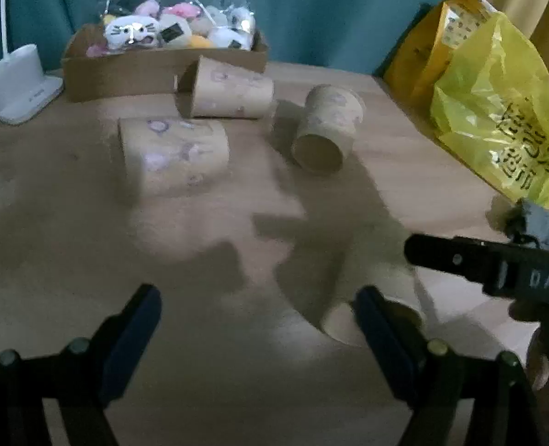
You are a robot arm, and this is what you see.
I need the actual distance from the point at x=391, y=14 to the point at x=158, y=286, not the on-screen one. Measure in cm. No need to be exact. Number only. 52
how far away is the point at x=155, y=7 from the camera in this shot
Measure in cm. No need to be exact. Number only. 24
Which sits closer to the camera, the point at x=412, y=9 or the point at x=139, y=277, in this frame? point at x=139, y=277
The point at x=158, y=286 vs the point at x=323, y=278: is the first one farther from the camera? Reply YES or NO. NO
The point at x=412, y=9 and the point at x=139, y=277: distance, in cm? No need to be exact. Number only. 55
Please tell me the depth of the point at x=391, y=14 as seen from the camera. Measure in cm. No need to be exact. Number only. 35
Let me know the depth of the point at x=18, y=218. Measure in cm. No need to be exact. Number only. 18
